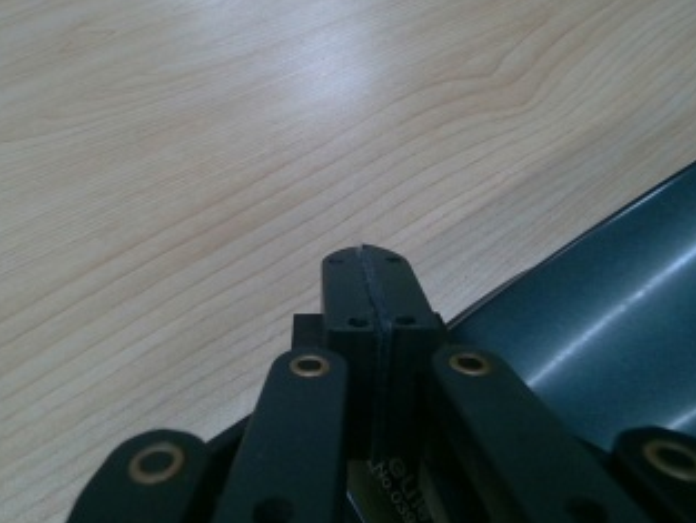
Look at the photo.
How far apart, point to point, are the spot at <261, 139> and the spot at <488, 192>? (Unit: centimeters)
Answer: Somewhere around 10.2 centimeters.
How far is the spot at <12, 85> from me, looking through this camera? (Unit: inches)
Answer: It's roughly 9.5 inches from the lens.
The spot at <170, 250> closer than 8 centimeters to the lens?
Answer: no
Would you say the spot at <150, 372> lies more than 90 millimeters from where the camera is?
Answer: yes
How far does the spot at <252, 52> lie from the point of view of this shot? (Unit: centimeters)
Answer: 25.4 centimeters, roughly.
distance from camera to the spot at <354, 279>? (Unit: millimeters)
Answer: Around 101 millimeters.
